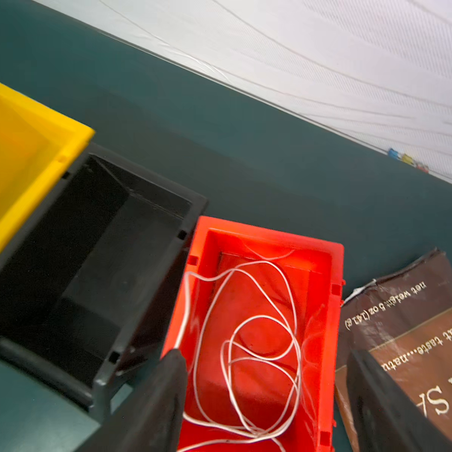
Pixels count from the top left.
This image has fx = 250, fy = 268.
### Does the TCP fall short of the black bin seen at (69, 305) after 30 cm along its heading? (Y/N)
N

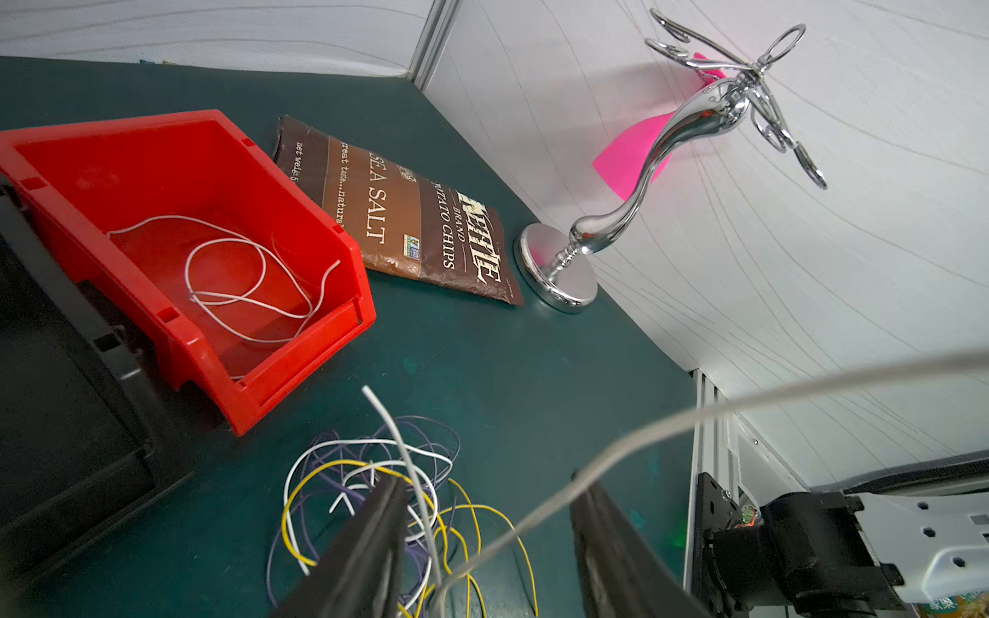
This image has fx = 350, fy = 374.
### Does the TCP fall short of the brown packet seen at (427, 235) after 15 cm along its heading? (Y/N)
Y

